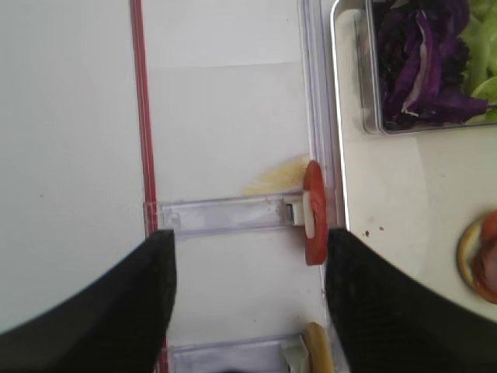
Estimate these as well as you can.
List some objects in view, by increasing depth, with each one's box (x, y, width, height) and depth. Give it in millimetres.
tomato slice: [304, 160, 24, 106]; 325 mm
purple cabbage: [374, 0, 114, 131]; 346 mm
clear plastic tray: [338, 0, 158, 134]; 360 mm
clear plastic tray: [136, 0, 207, 373]; 372 mm
yellow food slice: [242, 155, 68, 41]; 376 mm

